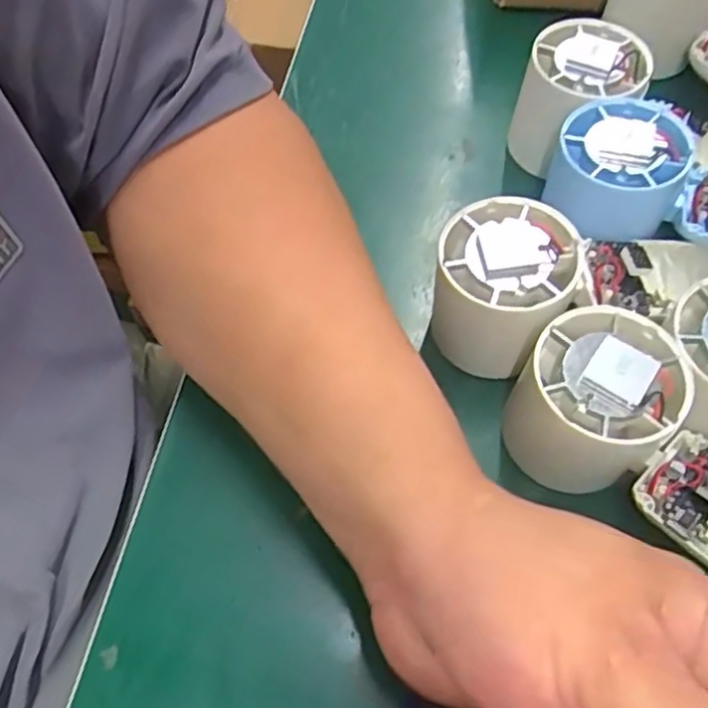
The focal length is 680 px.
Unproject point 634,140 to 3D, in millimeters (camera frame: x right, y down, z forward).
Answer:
(115, -87, 285)

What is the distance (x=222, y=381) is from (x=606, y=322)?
5.58 inches

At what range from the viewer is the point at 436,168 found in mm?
353

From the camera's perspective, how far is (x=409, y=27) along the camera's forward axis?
1.397 feet

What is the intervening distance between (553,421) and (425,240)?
4.48 inches

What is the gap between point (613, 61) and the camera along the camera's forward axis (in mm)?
310

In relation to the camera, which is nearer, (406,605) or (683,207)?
(406,605)

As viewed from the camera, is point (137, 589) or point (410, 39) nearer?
point (137, 589)

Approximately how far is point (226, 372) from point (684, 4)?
31.1 centimetres

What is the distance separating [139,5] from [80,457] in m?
0.16

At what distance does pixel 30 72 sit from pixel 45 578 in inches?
6.66

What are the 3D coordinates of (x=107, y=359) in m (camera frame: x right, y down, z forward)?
(-0.098, 0.002, 0.266)

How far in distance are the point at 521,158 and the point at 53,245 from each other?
0.23 m

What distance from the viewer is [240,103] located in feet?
0.85

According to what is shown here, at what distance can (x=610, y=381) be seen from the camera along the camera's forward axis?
23.0cm

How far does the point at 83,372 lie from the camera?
25.8 centimetres

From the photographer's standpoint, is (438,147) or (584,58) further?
(438,147)

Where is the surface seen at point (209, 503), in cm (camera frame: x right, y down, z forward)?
(-5.7, 5.9, 26.3)

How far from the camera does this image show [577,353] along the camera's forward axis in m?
0.24

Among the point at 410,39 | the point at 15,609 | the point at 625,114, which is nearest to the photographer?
the point at 15,609

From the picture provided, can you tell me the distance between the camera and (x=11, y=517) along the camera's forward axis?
231mm

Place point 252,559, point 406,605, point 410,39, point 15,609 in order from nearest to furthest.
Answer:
point 406,605, point 15,609, point 252,559, point 410,39

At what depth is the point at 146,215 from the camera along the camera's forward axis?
0.813 feet
